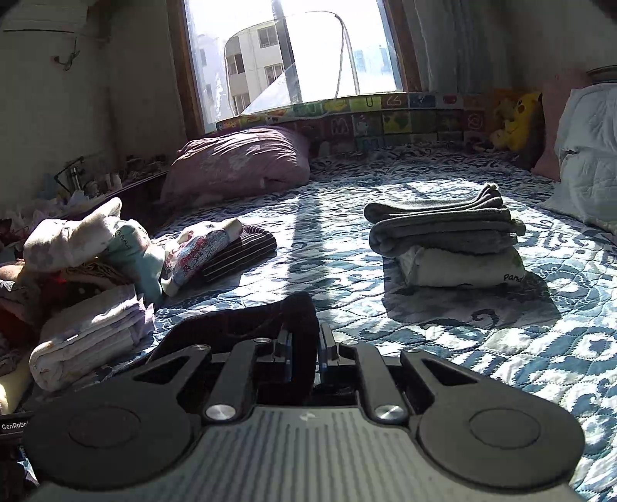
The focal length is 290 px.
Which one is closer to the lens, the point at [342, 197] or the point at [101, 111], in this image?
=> point at [342, 197]
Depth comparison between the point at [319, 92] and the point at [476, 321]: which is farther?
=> point at [319, 92]
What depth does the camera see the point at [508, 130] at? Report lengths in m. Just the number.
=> 1.24
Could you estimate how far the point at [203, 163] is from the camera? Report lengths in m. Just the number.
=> 1.20
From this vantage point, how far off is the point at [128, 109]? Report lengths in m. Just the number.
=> 1.68
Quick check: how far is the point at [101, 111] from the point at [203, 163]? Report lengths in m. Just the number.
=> 1.39
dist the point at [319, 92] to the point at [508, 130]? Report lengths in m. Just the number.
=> 1.17
